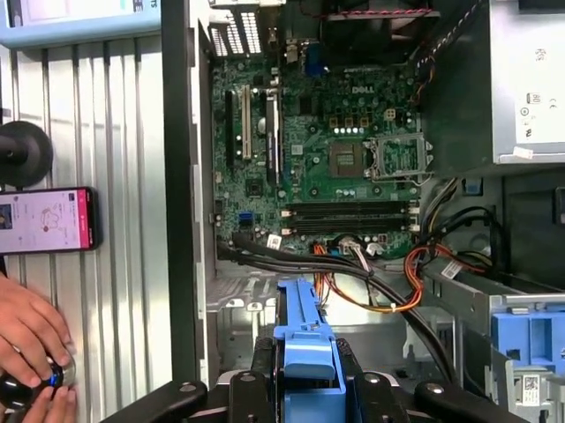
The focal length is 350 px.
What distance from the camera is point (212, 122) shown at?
0.42 m

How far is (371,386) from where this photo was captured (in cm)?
10.5

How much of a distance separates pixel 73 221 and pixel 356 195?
347 mm

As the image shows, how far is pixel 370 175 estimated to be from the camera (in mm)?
414

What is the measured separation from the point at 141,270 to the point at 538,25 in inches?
18.55

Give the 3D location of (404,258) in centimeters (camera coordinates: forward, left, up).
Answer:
(42.2, -14.8, -5.2)

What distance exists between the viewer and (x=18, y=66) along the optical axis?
440 mm

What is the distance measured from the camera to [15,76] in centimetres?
44.1

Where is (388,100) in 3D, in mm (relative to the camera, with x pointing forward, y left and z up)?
(414, -127, 137)

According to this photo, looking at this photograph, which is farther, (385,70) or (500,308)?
(385,70)

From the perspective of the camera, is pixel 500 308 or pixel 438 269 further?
pixel 438 269

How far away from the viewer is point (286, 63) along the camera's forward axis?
415 mm

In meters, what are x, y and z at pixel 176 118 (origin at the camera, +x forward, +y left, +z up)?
(0.263, 0.081, 0.073)

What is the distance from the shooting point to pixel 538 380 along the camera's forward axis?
0.884ft

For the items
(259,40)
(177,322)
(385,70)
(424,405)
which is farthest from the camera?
(385,70)

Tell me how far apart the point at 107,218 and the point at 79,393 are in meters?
0.23

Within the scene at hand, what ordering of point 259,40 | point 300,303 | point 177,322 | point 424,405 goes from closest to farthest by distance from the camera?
point 424,405 → point 300,303 → point 177,322 → point 259,40

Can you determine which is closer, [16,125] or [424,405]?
[424,405]

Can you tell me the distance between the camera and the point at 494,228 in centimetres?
41.7

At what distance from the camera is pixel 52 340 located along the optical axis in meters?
0.42

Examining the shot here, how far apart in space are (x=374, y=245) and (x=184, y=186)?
0.776 ft

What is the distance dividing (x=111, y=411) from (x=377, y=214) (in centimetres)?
41.8

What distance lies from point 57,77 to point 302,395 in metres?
0.50
